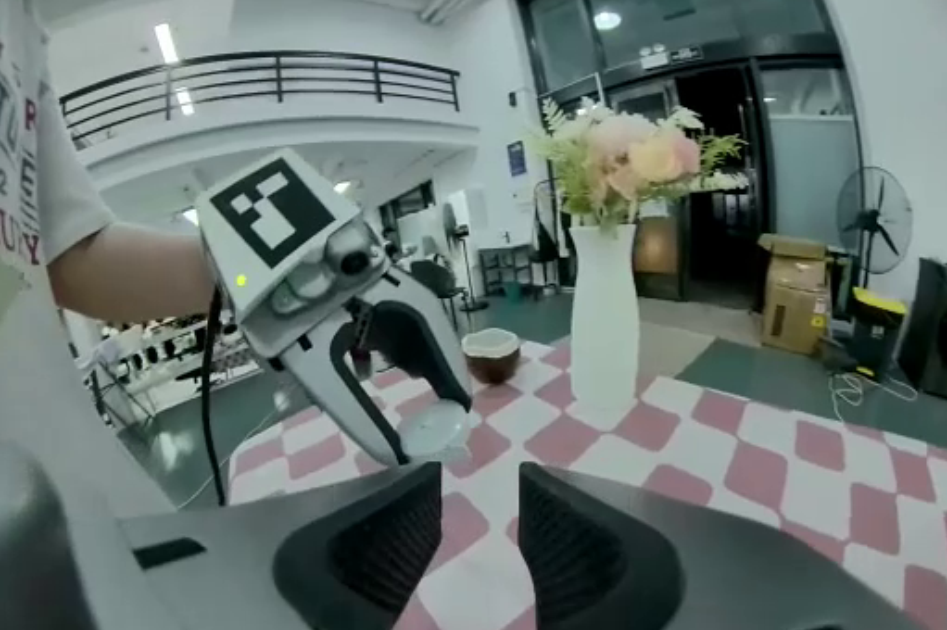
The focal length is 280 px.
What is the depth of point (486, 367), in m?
0.448
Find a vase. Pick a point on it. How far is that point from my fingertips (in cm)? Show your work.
Where the fingertips would meet: pixel (467, 462), depth: about 10.7 cm
Vase: pixel (603, 301), depth: about 32.0 cm
Ahead = object depth - fingertip depth = 32.0 - 10.7 = 21.3 cm
Right of the fingertips: about 14.8 cm
Down from the fingertips: about -8.8 cm
Straight-line distance = sqrt(ahead^2 + right^2 + down^2) = sqrt(21.3^2 + 14.8^2 + (-8.8)^2) = 27.4 cm
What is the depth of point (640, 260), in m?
2.971
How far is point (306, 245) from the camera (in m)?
0.135
